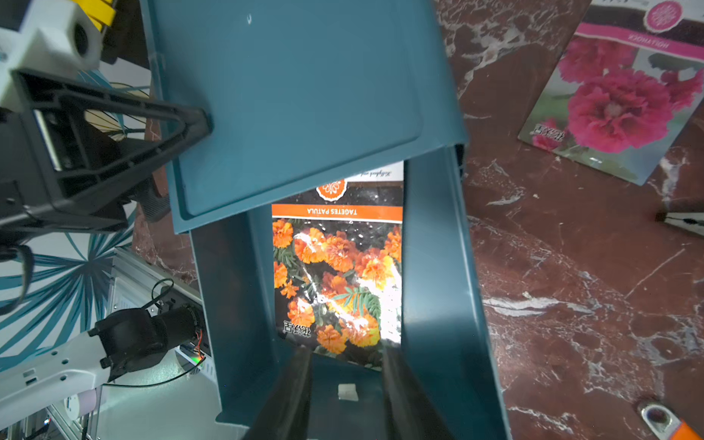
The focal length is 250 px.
In camera coordinates, the point at 537,353 has a depth of 0.29 metres.
The segment joining the point at 582,77 and the point at 165,153 has a length of 0.37 metres.
Relative to the camera, the point at 156,261 sits at a depth of 0.56 metres.
Of the point at 298,420 and the point at 277,242, the one with the larger depth is the point at 277,242.
The point at 164,257 has a depth from the camera of 0.55 metres.
As the crow flies, the point at 537,353 to the point at 277,242 is 0.30 metres.
The point at 582,77 appears at a camera distance of 0.25 metres.
